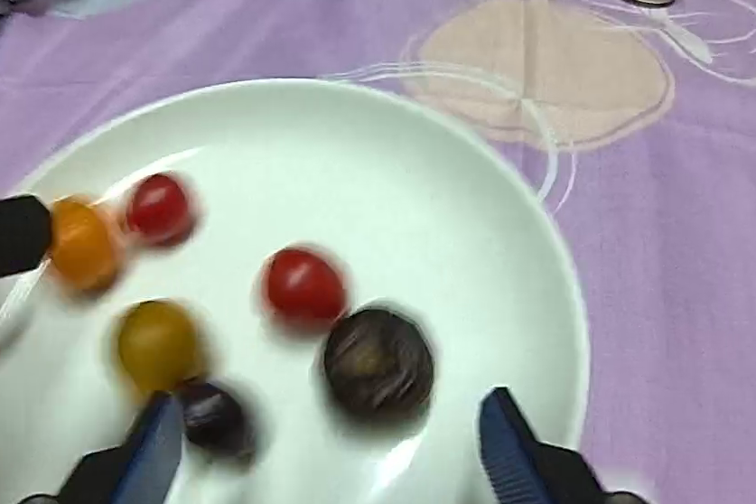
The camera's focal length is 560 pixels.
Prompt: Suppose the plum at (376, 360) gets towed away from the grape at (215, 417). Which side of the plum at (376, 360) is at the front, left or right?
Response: right

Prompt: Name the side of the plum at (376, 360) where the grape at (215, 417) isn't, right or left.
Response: right

